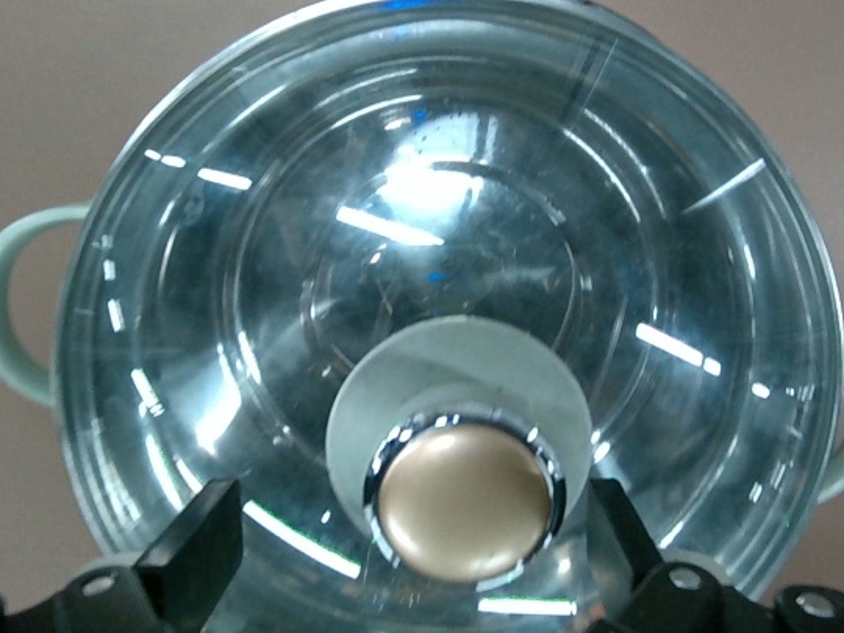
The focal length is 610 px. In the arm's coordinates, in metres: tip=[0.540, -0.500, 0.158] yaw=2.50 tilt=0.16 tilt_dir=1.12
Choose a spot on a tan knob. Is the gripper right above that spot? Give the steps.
Tan knob: at (464, 507)
Going straight down, the gripper lands at: (415, 493)
Offset right in the picture ≈ 0.012 m
Offset up in the picture ≈ 0.018 m, after correcting for the viewing angle (in raw pixels, the point is below the landing spot)
Picture right, in the arm's axes = (cos(yaw), sin(yaw)) = (cos(2.50), sin(2.50)) = (-0.801, 0.598)
Picture up, in the arm's axes = (-sin(yaw), cos(yaw)) = (-0.598, -0.801)
Move = offset right × picture right + offset up × picture up = 0.012 × (-0.801, 0.598) + 0.018 × (-0.598, -0.801) = (-0.020, -0.007) m
Target = tip + move = (0.540, -0.500) + (-0.020, -0.007) = (0.520, -0.507) m
Length of the move = √((-0.020)² + (-0.007)²) = 0.021 m
Lined up (within 0.02 m)? 0.021 ≥ 0.02, so no
